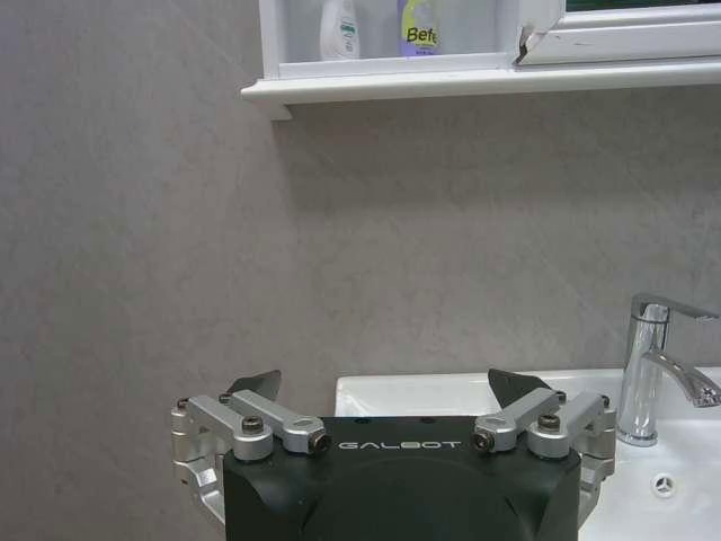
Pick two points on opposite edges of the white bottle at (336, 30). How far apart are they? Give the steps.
Real size ≈ 4.2 cm
Edge pixels: (320, 30), (357, 30)
Size in pixels = 357 − 320 = 37 px
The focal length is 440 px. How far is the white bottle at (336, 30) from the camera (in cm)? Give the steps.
Depth = focal length × real size ÷ size in pixels = 440 × 4.2 ÷ 37 = 49.9 cm
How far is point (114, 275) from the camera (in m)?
0.641
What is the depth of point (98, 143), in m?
0.610
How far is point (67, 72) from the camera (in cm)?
59.7
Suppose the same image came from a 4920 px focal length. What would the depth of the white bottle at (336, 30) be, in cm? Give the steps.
Depth = focal length × real size ÷ size in pixels = 4920 × 4.2 ÷ 37 = 558.5 cm
